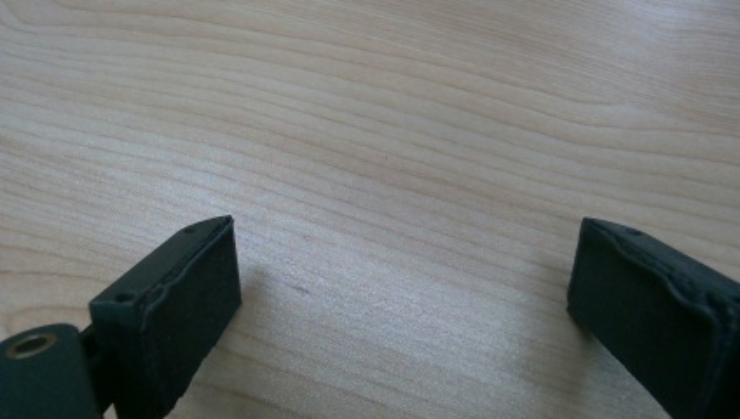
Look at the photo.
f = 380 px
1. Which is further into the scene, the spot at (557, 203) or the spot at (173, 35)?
spot at (173, 35)
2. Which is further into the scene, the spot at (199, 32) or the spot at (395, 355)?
spot at (199, 32)
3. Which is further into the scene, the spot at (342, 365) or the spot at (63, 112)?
spot at (63, 112)
